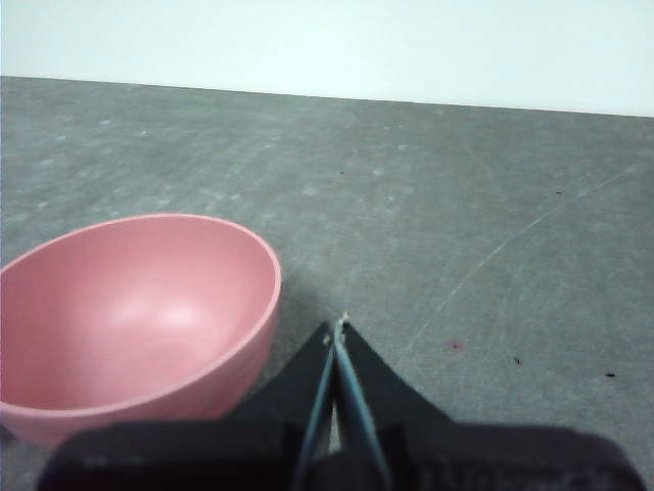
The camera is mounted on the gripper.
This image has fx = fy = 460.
Question: Tell me the distance between the camera and pixel [264, 191].
Answer: 475 millimetres

Question: From the camera's viewpoint, is pixel [12, 132] closer in than pixel [429, 366]? Return a boolean.
Answer: false

Question: Nearer to camera: pixel [524, 332], or pixel [305, 165]?
Answer: pixel [524, 332]

Question: If you measured straight from pixel [524, 332] to pixel [264, 191] with a ruler, what would you get?
Answer: 285 millimetres

Question: Let me know how far beyond pixel [8, 170] pixel [439, 77] sits along the viewing direction.
Answer: 193 millimetres

